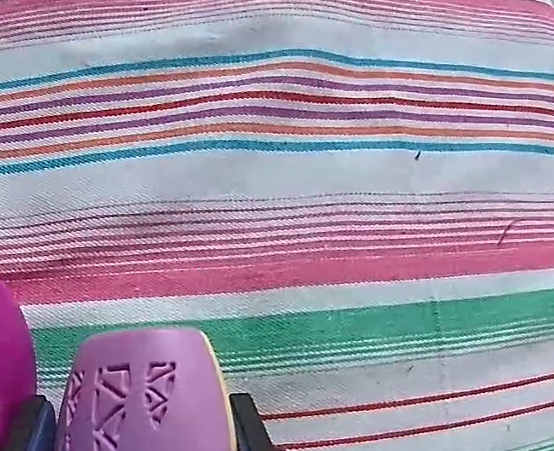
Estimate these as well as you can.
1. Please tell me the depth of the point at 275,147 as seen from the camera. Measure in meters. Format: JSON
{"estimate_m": 0.15}
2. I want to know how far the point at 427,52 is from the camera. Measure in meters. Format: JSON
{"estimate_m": 0.17}
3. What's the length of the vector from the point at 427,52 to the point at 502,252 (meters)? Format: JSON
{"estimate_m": 0.07}
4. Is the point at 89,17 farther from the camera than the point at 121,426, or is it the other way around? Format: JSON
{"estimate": "point at 89,17"}
